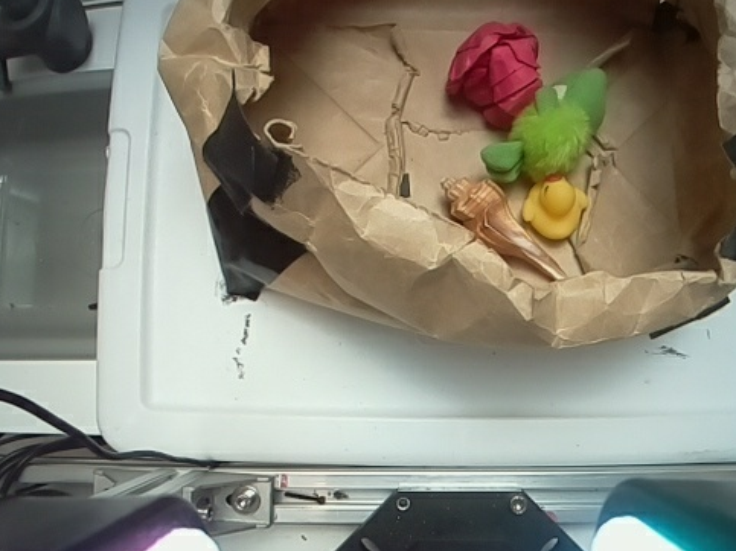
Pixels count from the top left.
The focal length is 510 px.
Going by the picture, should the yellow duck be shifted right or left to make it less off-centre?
left
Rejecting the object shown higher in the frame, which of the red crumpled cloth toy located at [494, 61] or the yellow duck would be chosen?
the yellow duck
